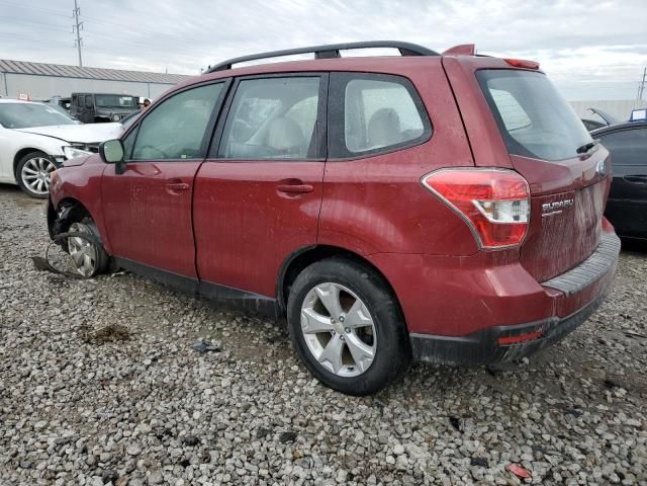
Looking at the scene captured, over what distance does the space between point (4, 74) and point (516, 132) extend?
3772 centimetres

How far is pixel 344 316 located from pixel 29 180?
7803 millimetres

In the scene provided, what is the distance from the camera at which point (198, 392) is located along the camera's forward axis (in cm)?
284

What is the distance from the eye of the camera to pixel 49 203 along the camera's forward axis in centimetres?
488

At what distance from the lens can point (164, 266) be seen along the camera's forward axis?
368 cm

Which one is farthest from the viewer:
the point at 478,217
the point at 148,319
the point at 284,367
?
the point at 148,319

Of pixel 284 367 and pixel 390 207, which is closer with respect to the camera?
pixel 390 207

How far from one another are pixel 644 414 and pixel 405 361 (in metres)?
1.25

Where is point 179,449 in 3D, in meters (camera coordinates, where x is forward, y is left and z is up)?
(2.39, 0.66, -0.95)

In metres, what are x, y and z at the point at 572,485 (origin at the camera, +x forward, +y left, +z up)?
(2.14, -1.03, -1.00)

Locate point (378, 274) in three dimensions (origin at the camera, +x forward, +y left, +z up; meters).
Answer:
(2.53, -0.27, -0.16)

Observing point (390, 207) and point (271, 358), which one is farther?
point (271, 358)

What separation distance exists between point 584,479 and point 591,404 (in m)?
0.64

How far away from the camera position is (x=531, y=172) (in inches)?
88.5

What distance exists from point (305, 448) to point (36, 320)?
2401 millimetres

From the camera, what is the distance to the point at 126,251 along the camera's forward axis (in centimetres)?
401

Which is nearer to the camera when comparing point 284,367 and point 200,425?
point 200,425

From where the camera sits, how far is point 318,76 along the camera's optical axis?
9.22 feet

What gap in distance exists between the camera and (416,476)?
7.30 feet

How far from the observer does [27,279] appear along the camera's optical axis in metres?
4.54

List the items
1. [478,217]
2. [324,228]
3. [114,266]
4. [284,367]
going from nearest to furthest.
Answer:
[478,217]
[324,228]
[284,367]
[114,266]

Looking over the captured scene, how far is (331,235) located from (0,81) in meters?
37.2

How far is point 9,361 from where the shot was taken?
313 centimetres
